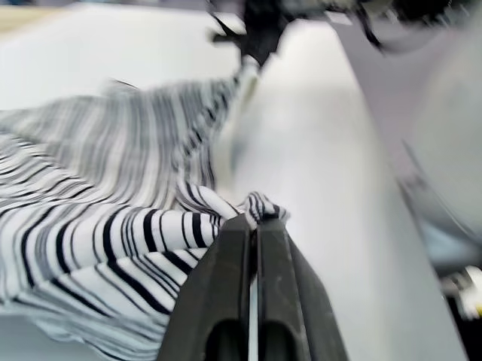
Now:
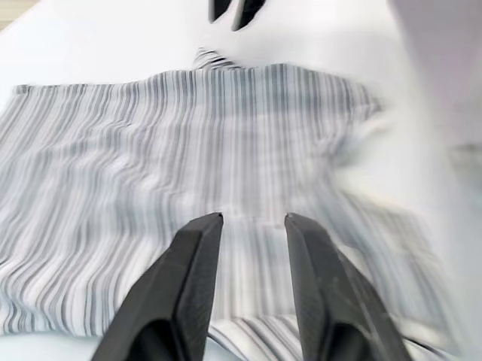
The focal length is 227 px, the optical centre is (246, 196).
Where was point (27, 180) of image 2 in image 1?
out of view
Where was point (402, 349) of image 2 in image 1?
on the gripper
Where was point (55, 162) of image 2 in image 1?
out of view
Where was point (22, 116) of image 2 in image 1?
out of view
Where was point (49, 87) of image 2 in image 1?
out of view
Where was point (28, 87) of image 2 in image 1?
out of view
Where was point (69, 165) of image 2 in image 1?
out of view
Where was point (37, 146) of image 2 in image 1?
out of view
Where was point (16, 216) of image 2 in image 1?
out of view
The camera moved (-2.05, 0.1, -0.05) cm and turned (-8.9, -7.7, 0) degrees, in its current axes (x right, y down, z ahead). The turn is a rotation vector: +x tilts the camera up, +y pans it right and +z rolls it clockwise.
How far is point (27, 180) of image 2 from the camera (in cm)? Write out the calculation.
Match in image 1: out of view, so can't triangulate
Depth ≈ 22.9 cm
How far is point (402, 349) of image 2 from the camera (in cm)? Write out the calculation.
Match in image 1: it moves with the camera, so can't triangulate
Depth ≈ 5.1 cm
